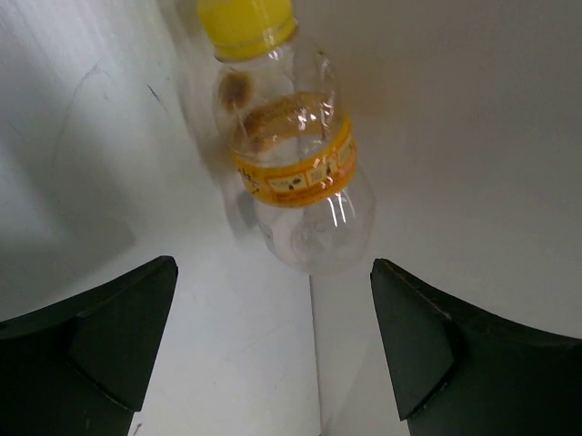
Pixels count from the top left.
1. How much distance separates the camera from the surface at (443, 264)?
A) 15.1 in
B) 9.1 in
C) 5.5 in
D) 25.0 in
B
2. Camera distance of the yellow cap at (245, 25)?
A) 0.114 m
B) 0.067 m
A
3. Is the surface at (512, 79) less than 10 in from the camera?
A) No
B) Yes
B
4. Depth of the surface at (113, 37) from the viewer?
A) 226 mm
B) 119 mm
B
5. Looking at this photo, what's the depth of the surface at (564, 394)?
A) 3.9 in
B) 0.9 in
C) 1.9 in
C
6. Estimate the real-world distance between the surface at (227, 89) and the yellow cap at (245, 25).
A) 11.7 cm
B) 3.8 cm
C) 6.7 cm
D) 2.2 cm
B
